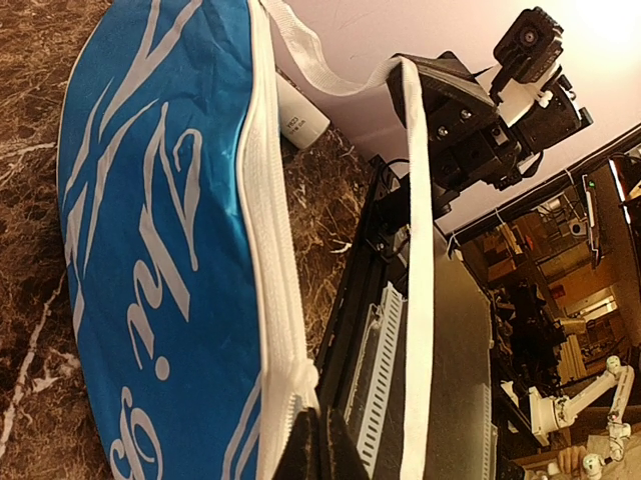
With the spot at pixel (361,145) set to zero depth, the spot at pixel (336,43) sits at -12.4cm.
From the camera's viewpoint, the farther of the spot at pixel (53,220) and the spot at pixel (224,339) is the spot at pixel (53,220).
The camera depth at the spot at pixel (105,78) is 18.9cm.
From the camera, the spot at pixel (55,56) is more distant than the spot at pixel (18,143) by 5.3cm.
